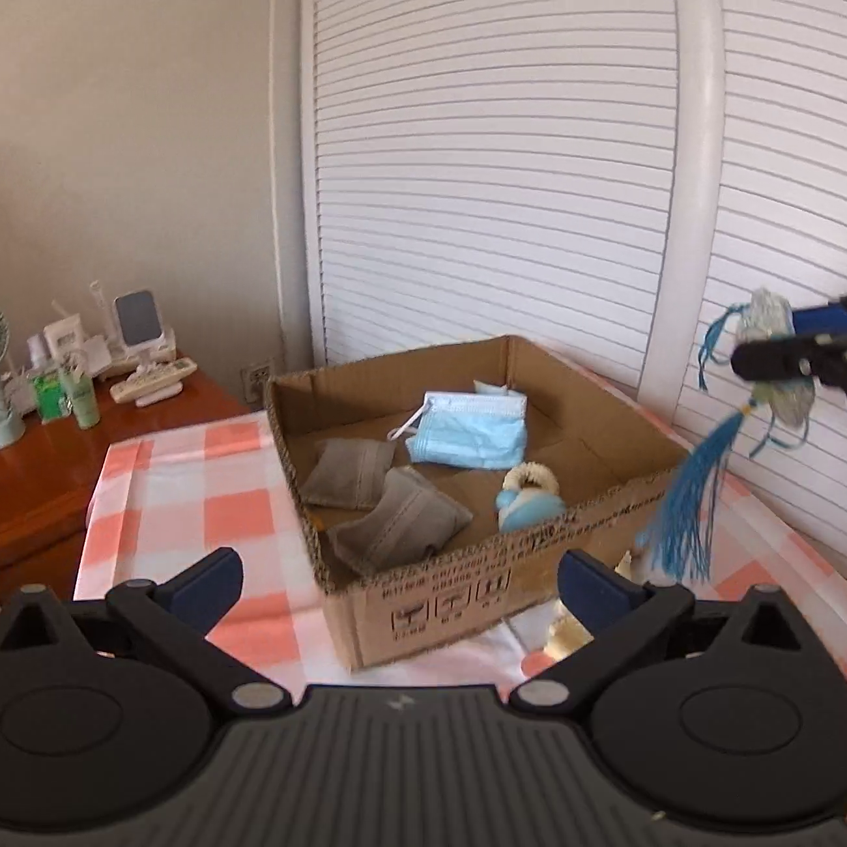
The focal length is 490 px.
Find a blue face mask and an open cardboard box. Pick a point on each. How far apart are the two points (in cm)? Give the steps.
Blue face mask: at (467, 429), depth: about 37.9 cm
Open cardboard box: at (439, 589), depth: about 23.3 cm
Gap in the image plane: about 8.9 cm
Depth gap = 37.9 - 23.3 = 14.6 cm
Distance = sqrt(gap in the image plane^2 + depth gap^2) = sqrt(8.9^2 + 14.6^2) = 17.1 cm
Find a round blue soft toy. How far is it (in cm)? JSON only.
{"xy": [527, 509], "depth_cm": 28.2}
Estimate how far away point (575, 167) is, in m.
0.496
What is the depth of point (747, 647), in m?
0.060
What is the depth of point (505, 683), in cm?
24.4
